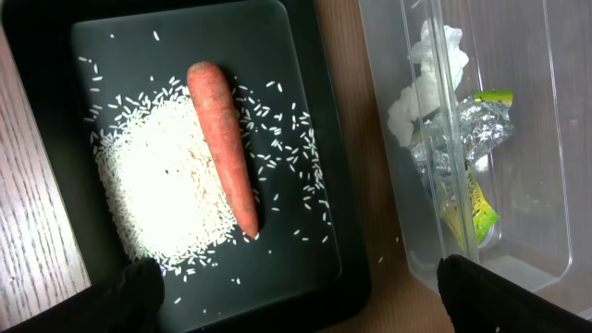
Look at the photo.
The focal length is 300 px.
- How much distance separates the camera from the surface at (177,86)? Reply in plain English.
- In this image, the depth of the surface at (177,86) is roughly 0.230 metres.
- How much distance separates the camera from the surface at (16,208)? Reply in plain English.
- In this image, the depth of the surface at (16,208) is roughly 0.213 metres.
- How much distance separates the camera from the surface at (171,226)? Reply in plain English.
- In this image, the depth of the surface at (171,226) is roughly 0.236 metres.
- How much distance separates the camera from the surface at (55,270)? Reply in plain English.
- In this image, the depth of the surface at (55,270) is roughly 0.221 metres.
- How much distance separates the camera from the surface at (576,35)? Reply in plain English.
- In this image, the depth of the surface at (576,35) is roughly 0.217 metres.
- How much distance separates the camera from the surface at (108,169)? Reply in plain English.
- In this image, the depth of the surface at (108,169) is roughly 0.223 metres.
